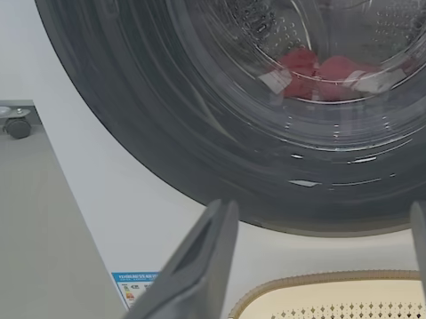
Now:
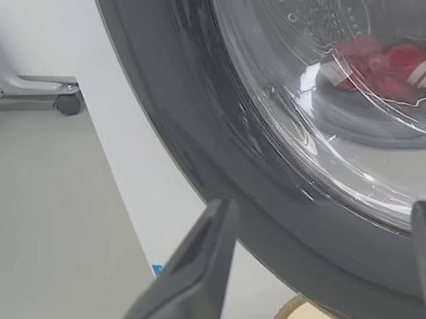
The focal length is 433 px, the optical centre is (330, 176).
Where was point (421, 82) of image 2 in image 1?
[354, 86]
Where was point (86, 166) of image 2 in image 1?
[40, 187]
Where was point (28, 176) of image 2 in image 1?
out of view
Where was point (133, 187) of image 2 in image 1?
[90, 198]
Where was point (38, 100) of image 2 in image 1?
out of view
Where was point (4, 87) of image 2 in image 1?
out of view
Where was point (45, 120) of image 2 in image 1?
out of view
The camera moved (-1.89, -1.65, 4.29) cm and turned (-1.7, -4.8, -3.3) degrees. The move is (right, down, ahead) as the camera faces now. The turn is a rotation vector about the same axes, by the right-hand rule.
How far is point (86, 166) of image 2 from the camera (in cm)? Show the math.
In image 1: (40, 187)
Lens distortion: small
With the camera's turn undone = (40, 187) rotated by (1.7, 4.8, 3.3) degrees = (90, 159)
Shift in y = 159 - 166 = -7 px, too small to triangulate
Depth: about 90.1 cm
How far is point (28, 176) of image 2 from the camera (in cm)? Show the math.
In image 1: out of view, so can't triangulate
Depth: about 87.2 cm
